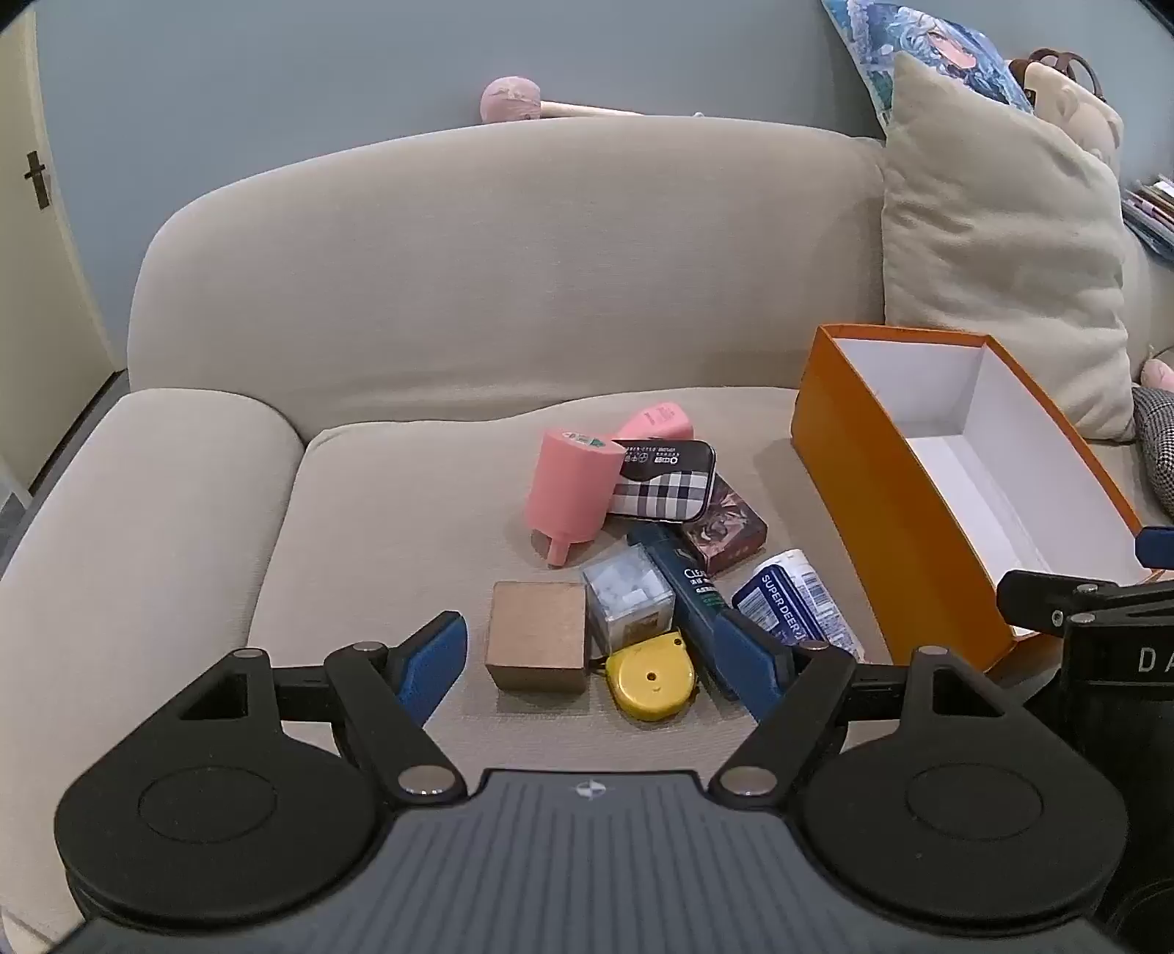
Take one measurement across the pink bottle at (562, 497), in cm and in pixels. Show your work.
Real size ≈ 5.2 cm
Edge pixels: (530, 489), (607, 509)
Apparent size = √((607 − 530)² + (509 − 489)²) = 80 px
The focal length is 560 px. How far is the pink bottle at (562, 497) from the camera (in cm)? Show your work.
Distance = focal length × real size ÷ apparent size = 560 × 5.2 ÷ 80 = 36.4 cm
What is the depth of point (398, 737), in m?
0.068
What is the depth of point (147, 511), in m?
0.330
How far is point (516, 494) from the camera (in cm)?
43.2
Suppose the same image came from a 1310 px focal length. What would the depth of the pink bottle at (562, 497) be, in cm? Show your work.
Distance = focal length × real size ÷ apparent size = 1310 × 5.2 ÷ 80 = 85.2 cm
